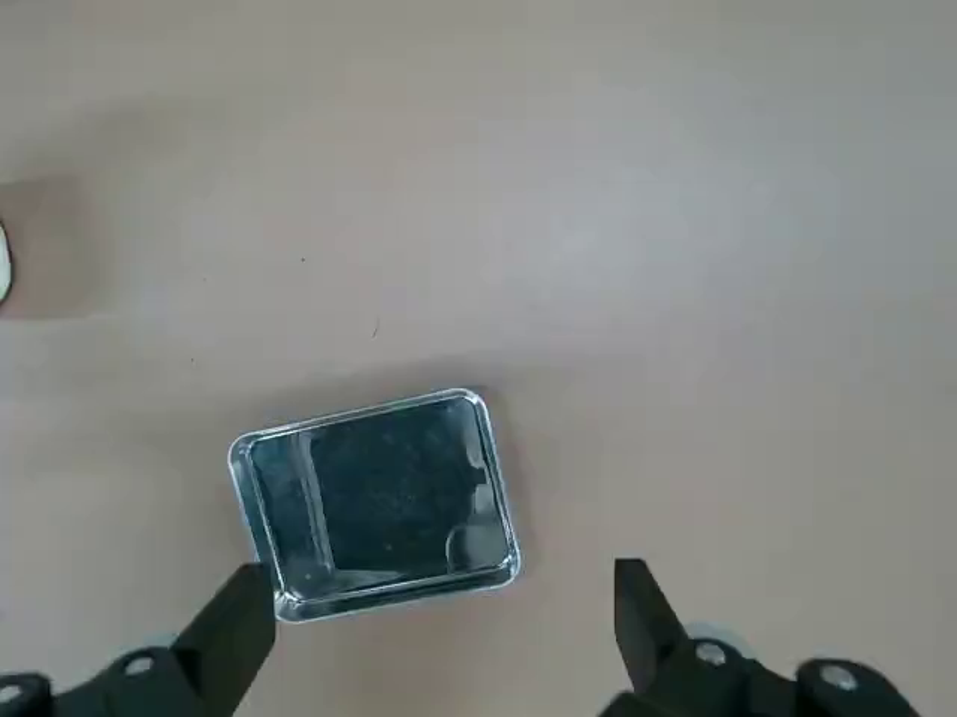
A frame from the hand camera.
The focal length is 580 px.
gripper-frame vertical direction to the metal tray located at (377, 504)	down
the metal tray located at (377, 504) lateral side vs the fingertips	left
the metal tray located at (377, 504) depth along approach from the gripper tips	41.7 centimeters
